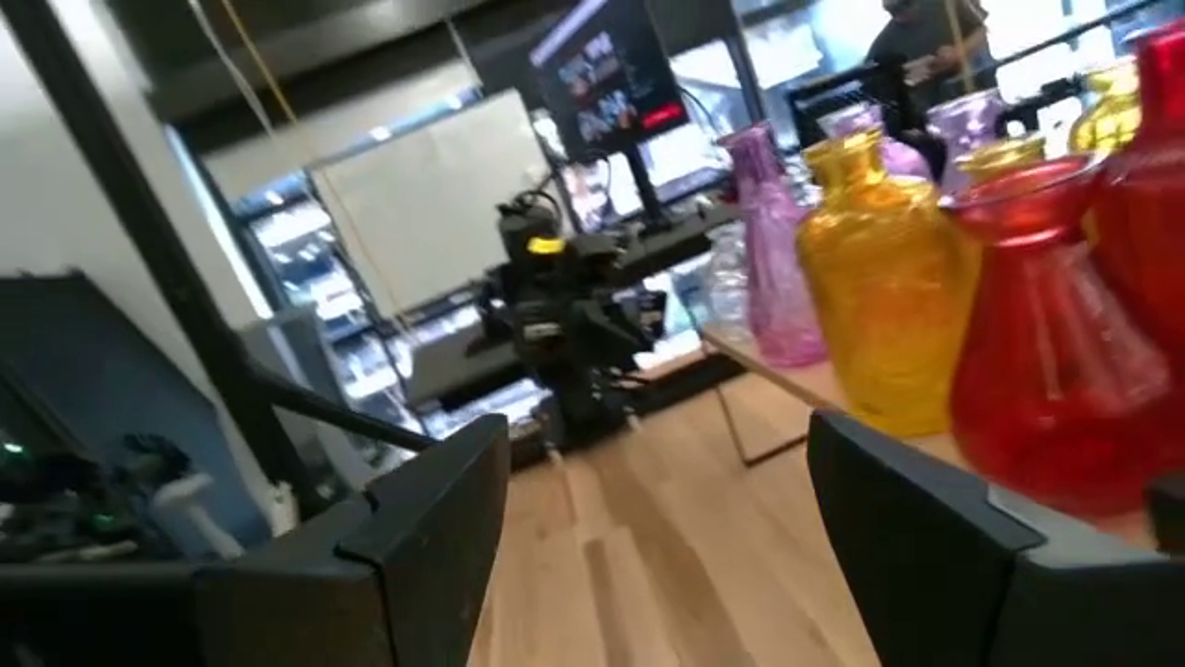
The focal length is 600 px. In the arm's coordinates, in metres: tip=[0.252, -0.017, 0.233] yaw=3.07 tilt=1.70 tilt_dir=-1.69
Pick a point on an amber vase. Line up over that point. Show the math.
Amber vase: pixel (878, 239)
Where the gripper would land: below the image
Error right in the image ≈ 0.100 m
Error up in the image ≈ 0.139 m
Image right, in the arm's axes = (cos(yaw), sin(yaw)) = (cos(3.07), sin(3.07)) = (-0.997, 0.072)
Image up, in the arm's axes = (-sin(yaw), cos(yaw)) = (-0.072, -0.997)
Move = error right · image right + error up · image up = 0.100 · (-0.997, 0.072) + 0.139 · (-0.072, -0.997) = (-0.110, -0.131) m
Goal = tip + move = (0.252, -0.017) + (-0.110, -0.131) = (0.142, -0.148) m
Length of the move = √((-0.110)² + (-0.131)²) = 0.171 m
Lined up before the move (within 0.02 m)? 0.171 ≥ 0.02, so no
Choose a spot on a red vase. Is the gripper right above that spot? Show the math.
Red vase: pixel (1067, 406)
Where the gripper would land: below the image
Error right in the image ≈ 0.112 m
Error up in the image ≈ 0.068 m
Image right, in the arm's axes = (cos(yaw), sin(yaw)) = (cos(3.07), sin(3.07)) = (-0.997, 0.072)
Image up, in the arm's axes = (-sin(yaw), cos(yaw)) = (-0.072, -0.997)
Move = error right · image right + error up · image up = 0.112 · (-0.997, 0.072) + 0.068 · (-0.072, -0.997) = (-0.117, -0.060) m
Goal = tip + move = (0.252, -0.017) + (-0.117, -0.060) = (0.135, -0.077) m
Length of the move = √((-0.117)² + (-0.060)²) = 0.131 m
Lined up (within 0.02 m)? 0.131 ≥ 0.02, so no
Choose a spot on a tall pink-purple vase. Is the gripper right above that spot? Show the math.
Tall pink-purple vase: pixel (784, 323)
Where the gripper would land: below the image
Error right in the image ≈ 0.081 m
Error up in the image ≈ 0.261 m
Image right, in the arm's axes = (cos(yaw), sin(yaw)) = (cos(3.07), sin(3.07)) = (-0.997, 0.072)
Image up, in the arm's axes = (-sin(yaw), cos(yaw)) = (-0.072, -0.997)
Move = error right · image right + error up · image up = 0.081 · (-0.997, 0.072) + 0.261 · (-0.072, -0.997) = (-0.100, -0.254) m
Goal = tip + move = (0.252, -0.017) + (-0.100, -0.254) = (0.152, -0.271) m
Length of the move = √((-0.100)² + (-0.254)²) = 0.273 m
Lined up (within 0.02 m)? 0.273 ≥ 0.02, so no
